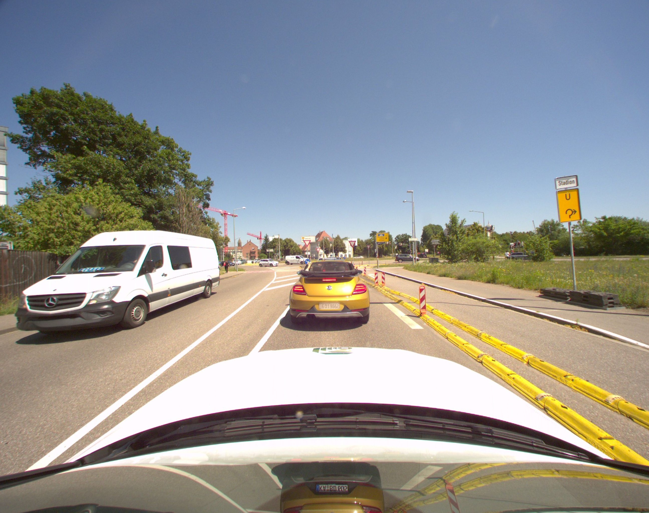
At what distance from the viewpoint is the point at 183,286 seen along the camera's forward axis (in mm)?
8146

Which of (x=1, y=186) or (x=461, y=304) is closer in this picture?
(x=461, y=304)

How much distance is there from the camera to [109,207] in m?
15.0

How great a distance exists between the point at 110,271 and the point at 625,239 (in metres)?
74.5

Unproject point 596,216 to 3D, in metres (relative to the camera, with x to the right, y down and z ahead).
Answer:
(53.68, -7.69, 48.73)

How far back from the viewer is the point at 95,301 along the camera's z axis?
5.52 meters

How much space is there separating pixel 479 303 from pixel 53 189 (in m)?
24.1

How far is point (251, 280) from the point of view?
18271mm

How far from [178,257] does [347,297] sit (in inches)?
249

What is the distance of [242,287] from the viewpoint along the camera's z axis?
13.7 metres

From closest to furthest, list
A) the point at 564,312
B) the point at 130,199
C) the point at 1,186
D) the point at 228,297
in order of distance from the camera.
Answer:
the point at 564,312 → the point at 228,297 → the point at 130,199 → the point at 1,186

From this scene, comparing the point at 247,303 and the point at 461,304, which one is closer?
the point at 461,304

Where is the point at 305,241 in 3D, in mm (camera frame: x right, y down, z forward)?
(-2534, -1410, 26323)

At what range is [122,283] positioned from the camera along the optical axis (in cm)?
585

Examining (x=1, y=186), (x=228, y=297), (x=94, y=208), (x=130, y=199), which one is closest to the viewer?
(x=228, y=297)

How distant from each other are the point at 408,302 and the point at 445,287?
12.4 ft

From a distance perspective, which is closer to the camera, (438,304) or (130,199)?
(438,304)

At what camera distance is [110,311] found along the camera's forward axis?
559 cm

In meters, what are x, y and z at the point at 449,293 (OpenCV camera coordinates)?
(4.74, 1.50, 9.57)

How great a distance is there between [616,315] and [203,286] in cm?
1222

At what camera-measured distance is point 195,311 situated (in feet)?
24.6

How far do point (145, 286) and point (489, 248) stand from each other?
30999 millimetres

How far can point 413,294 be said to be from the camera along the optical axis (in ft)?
31.4
